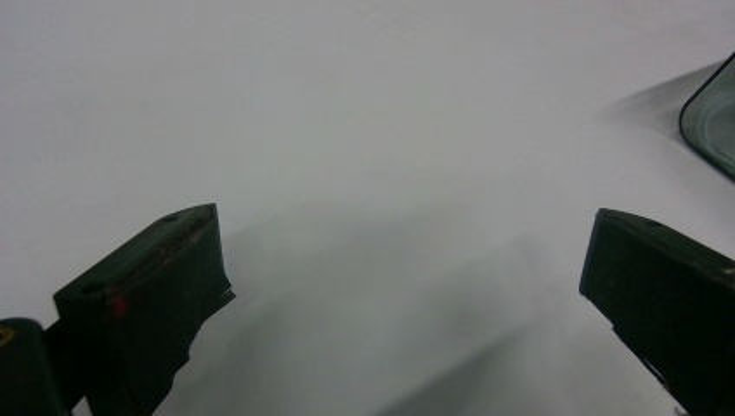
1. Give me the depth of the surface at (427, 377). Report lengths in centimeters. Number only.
10.4
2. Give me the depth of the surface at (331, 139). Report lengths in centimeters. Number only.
15.3
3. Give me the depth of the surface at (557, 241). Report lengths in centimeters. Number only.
13.5
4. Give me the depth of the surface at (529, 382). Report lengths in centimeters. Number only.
10.6
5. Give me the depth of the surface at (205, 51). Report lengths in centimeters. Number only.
17.8
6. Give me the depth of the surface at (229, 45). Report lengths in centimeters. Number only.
18.2
